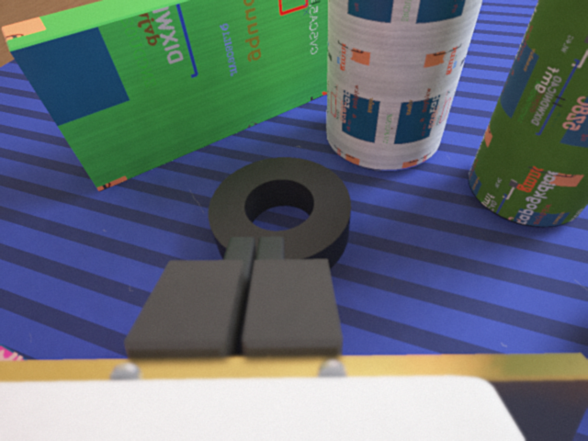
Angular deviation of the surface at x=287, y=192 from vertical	0°
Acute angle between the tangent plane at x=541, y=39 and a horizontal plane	90°
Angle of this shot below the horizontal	49°
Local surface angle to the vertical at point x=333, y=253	0°
